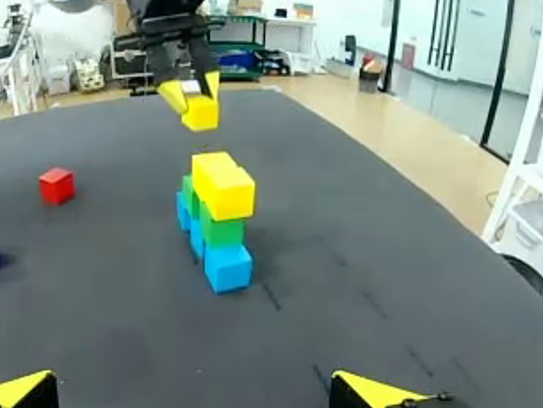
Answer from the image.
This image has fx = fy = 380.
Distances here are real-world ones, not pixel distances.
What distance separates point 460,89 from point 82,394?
approximately 4.20 m

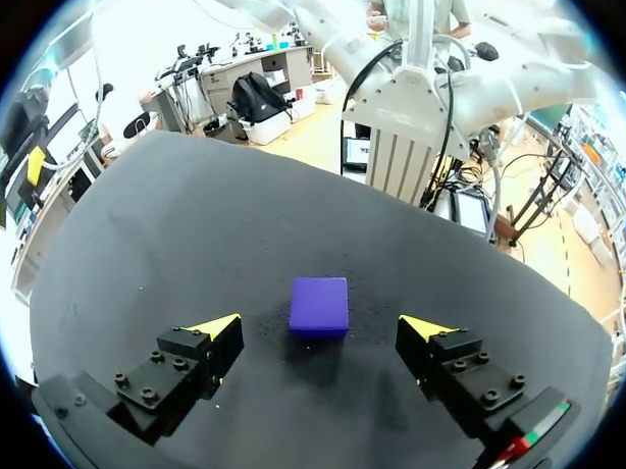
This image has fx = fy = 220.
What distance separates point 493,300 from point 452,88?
approximately 0.37 m

